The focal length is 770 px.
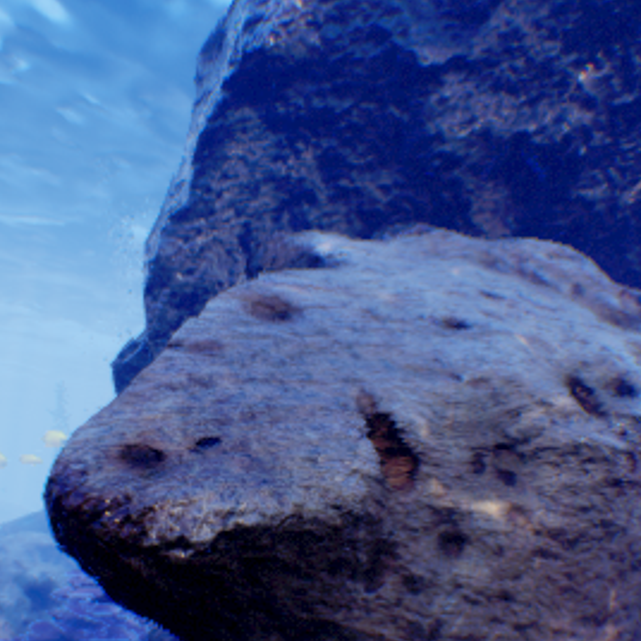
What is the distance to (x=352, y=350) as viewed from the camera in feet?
8.45

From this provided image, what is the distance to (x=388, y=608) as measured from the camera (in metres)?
2.14

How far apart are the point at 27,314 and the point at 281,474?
4505cm

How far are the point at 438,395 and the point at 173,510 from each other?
42.9 inches

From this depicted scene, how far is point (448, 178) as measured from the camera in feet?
15.4

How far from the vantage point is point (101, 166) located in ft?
73.5

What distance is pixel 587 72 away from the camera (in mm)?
4497

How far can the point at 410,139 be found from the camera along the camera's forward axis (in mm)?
4715

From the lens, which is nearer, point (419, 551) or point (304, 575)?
point (304, 575)

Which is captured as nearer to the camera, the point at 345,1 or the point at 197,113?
the point at 345,1

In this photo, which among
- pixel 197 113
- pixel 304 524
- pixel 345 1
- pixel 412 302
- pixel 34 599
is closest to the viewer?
pixel 304 524

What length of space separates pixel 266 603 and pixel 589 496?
135 cm

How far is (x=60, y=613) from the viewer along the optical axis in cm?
735

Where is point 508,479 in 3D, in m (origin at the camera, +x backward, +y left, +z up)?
(-2.60, -0.62, -0.55)

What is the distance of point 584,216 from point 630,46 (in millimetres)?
867

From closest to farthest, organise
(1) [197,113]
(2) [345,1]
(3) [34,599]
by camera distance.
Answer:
(2) [345,1], (1) [197,113], (3) [34,599]

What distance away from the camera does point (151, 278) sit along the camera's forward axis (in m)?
5.21

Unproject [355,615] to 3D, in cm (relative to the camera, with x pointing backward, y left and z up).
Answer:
(-206, -9, -84)

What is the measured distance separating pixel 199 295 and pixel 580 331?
2.58 meters

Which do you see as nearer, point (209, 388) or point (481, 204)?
point (209, 388)

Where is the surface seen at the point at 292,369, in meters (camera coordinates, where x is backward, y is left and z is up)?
(-2.35, 0.09, -0.17)

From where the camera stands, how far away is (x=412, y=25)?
466cm

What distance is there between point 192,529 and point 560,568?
148 centimetres
